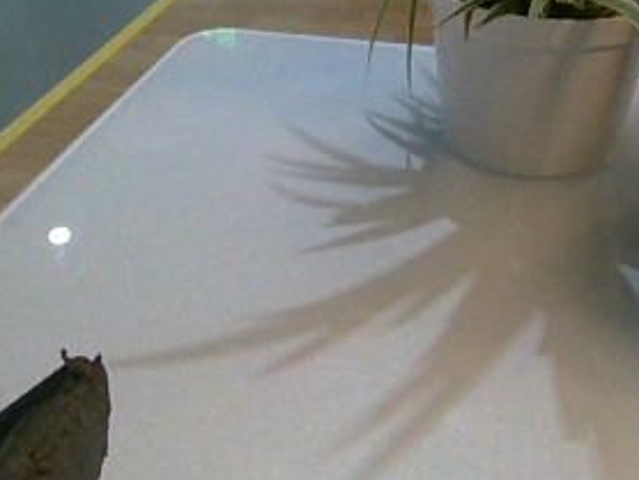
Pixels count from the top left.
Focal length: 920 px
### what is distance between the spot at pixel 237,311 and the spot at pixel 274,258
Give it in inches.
2.3 in

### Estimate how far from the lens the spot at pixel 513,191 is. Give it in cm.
65.9 cm

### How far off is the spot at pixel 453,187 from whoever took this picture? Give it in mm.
667 mm

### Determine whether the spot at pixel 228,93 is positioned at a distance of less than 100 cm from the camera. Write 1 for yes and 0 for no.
1

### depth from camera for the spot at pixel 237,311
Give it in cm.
55.5 cm

